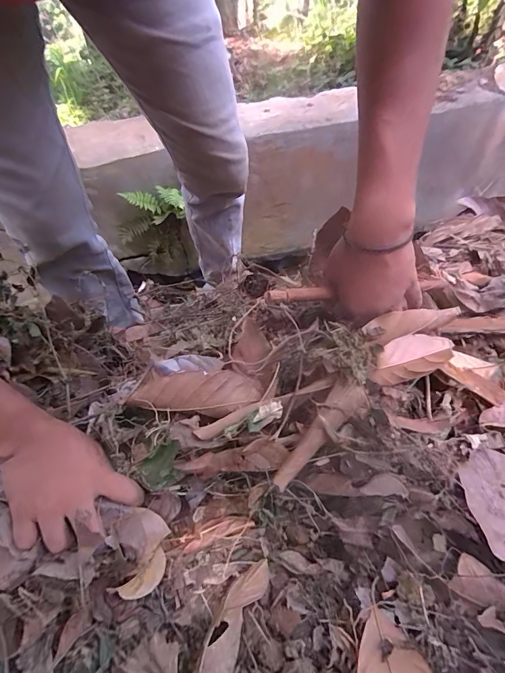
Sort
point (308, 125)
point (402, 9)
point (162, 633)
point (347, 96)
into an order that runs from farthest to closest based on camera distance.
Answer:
point (347, 96), point (308, 125), point (162, 633), point (402, 9)

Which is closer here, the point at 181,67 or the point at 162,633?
the point at 162,633

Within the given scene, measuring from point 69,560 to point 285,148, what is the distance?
5.077ft

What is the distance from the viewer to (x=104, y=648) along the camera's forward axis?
352mm

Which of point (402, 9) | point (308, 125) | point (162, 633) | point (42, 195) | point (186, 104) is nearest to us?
point (402, 9)

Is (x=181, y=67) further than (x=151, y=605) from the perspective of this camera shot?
Yes

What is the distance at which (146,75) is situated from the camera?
0.49m

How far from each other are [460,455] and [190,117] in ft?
1.68

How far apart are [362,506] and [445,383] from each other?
0.16 meters

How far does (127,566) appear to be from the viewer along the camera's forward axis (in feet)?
1.14

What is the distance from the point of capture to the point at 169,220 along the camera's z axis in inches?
66.10

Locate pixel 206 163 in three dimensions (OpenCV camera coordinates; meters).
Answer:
(-0.070, -0.266, 0.583)

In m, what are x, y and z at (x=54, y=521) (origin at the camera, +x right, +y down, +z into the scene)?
(-0.183, 0.171, 0.351)

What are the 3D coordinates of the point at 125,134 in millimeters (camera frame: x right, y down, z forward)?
(-504, -805, 1510)

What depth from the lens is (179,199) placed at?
1.47 meters

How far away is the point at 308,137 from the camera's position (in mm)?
1521

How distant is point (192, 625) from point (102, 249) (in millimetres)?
495

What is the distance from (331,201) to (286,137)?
331mm

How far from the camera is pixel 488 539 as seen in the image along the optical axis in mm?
285

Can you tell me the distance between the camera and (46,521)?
13.78 inches

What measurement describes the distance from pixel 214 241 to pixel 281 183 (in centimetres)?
100.0

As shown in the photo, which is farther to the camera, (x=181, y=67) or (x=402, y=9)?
(x=181, y=67)

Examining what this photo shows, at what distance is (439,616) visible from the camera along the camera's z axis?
11.17 inches
